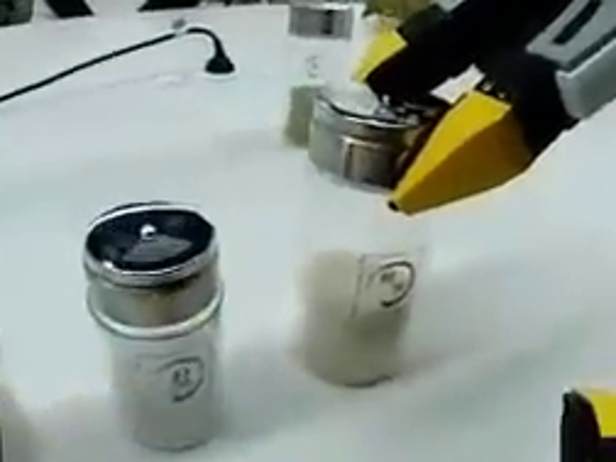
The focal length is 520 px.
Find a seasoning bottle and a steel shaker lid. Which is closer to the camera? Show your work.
Seasoning bottle: at (363, 253), depth ≈ 19.0 cm
Steel shaker lid: at (152, 243), depth ≈ 15.5 cm
Compare the depths: 15.5 < 19.0
Answer: steel shaker lid
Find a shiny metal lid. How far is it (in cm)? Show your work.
Location: (314, 20)
Edge pixels: (289, 19), (353, 19)
Size in the image = 353 - 289 = 64 px
Physical size ≈ 5.4 cm
Distance from the camera = focal length × physical size / size in the image = 520 × 5.4 / 64 = 43.9 cm
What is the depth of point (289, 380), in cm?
21.8
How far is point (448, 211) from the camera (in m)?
0.37
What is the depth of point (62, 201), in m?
0.34
